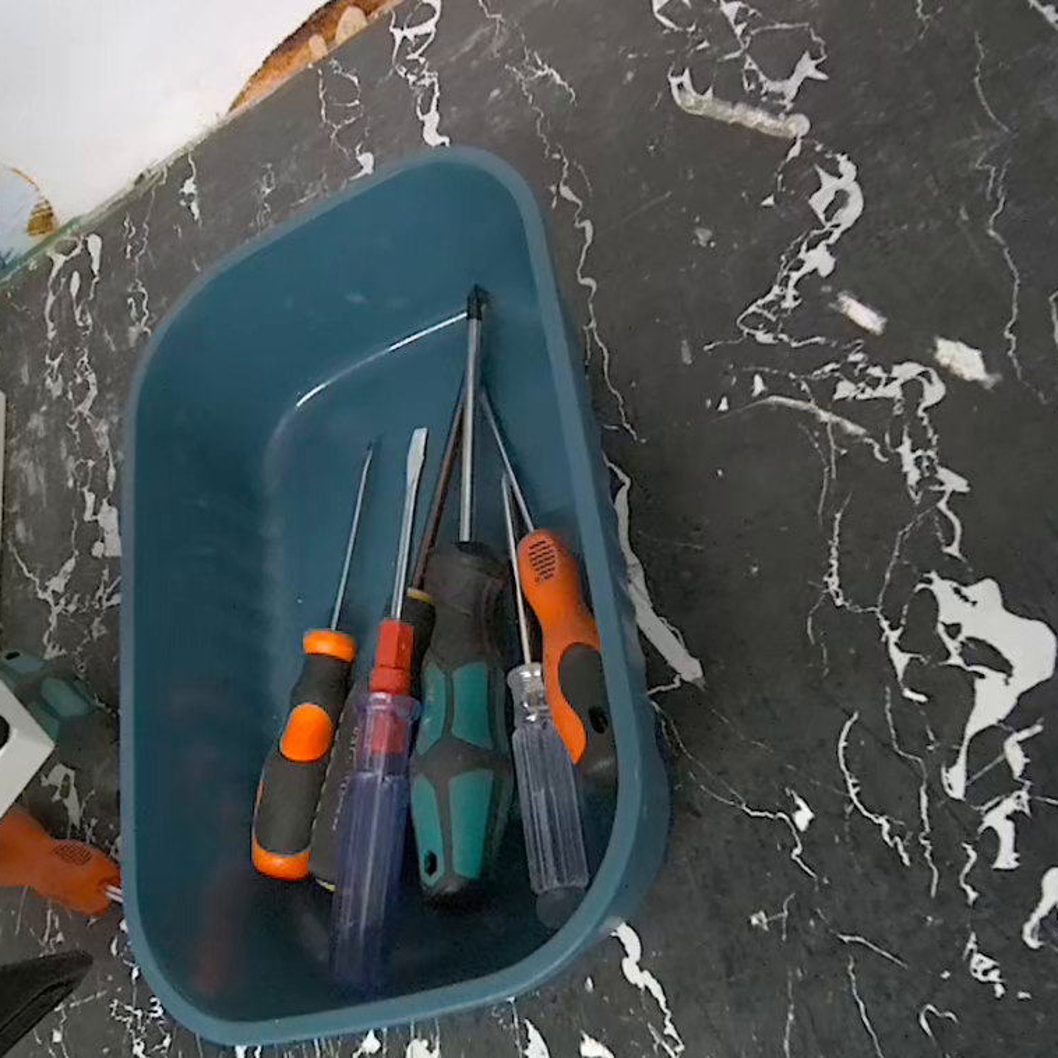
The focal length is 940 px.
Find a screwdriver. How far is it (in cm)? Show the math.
Location: (289, 785)
Edge pixels: (273, 877), (365, 453)
Span in pixels = sqrt((365 - 273)^2 + (877 - 453)^2) = 434 px
True span: about 15.2 cm
Depth = focal length * true span / span in pixels = 940 * 15.2 / 434 = 32.9 cm
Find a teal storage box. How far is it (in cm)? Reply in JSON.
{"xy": [299, 366], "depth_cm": 37.1}
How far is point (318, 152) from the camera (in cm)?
43.1
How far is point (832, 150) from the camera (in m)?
0.317
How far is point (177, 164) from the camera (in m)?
0.476
